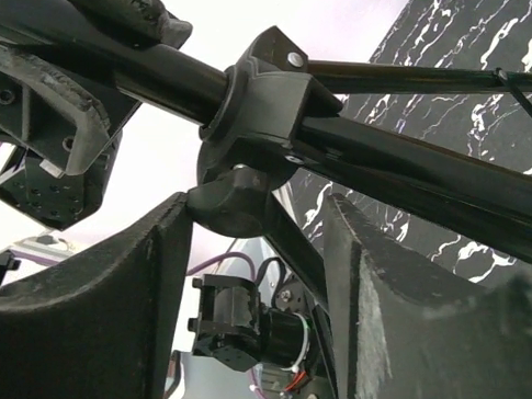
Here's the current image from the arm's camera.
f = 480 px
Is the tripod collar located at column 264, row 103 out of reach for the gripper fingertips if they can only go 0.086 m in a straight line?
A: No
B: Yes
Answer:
A: No
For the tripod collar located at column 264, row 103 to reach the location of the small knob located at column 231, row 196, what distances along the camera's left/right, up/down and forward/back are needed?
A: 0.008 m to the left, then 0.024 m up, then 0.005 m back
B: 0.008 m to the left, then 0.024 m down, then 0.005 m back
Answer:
B: 0.008 m to the left, then 0.024 m down, then 0.005 m back
